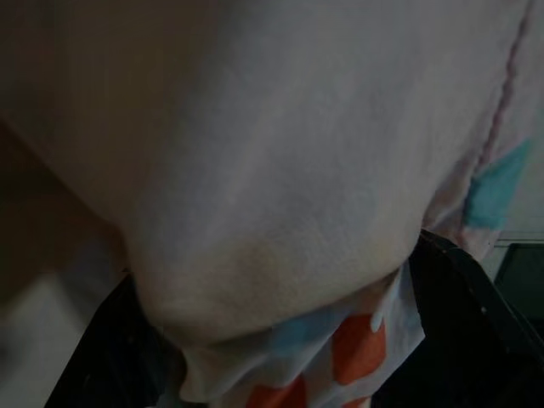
How far away does the surface at (300, 267) sit from the point where this was shot? Measure in centimetres.
6.5
I'd like the distance from the camera to the surface at (383, 50). Measure in centimetres.
5.7
What distance separates the surface at (365, 110) from the camera? Measure in centimetres.
6.0
What's the camera's distance to the surface at (367, 166)? Measure in centimetres.
6.3
